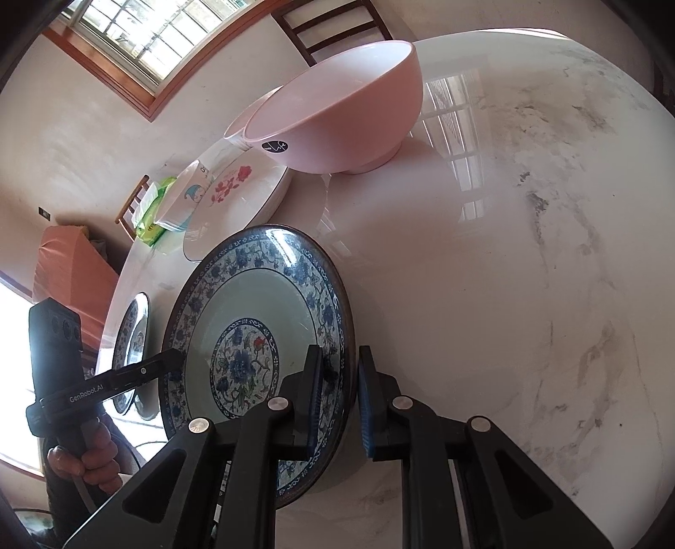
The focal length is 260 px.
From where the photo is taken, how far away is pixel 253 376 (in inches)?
6.41

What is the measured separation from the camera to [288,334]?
15.9 centimetres

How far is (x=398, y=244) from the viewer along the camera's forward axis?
0.159 m

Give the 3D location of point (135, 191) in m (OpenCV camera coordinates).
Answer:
(-1.201, -0.567, 1.128)

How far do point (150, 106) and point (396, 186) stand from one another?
56.35 inches

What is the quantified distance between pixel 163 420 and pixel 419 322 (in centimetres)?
21.5

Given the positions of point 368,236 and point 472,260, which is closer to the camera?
point 472,260

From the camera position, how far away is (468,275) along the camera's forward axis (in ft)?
0.421

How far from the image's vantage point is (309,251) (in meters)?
0.149

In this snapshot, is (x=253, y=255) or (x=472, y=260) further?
(x=253, y=255)

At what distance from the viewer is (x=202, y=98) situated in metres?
0.856

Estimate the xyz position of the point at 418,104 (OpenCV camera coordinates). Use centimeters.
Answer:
(5.7, -12.5, 14.0)

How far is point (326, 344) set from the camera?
5.17 inches

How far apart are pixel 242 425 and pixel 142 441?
12.92 inches

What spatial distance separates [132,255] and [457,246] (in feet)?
2.751

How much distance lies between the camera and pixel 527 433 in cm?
8.1

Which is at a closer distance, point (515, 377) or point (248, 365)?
point (515, 377)

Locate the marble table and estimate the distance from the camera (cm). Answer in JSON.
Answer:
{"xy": [527, 275], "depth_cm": 11.0}
